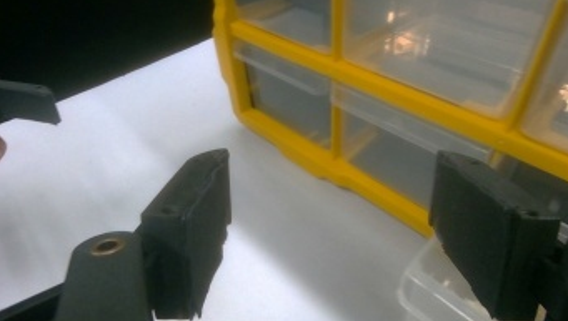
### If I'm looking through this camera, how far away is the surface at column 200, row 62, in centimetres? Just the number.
51.5

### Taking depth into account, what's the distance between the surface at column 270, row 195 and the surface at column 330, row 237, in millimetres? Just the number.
68

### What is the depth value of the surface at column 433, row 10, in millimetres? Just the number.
188

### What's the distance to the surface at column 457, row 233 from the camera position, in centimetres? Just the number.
8.7

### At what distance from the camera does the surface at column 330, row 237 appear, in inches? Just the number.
11.3

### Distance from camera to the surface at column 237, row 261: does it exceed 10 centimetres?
yes

